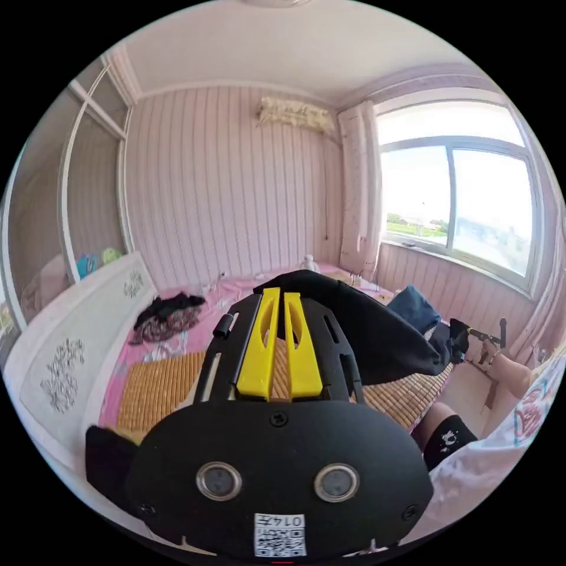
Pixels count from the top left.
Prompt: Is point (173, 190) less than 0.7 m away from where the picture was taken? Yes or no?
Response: No

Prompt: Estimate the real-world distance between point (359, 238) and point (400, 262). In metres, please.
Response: My estimate is 0.60 m.

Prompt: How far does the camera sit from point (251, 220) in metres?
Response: It's roughly 1.71 m from the lens.

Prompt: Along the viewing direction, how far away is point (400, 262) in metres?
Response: I'd estimate 1.57 m.

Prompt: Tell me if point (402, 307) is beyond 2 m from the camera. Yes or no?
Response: No

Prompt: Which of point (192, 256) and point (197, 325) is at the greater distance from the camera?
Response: Point (192, 256) is the more distant one.

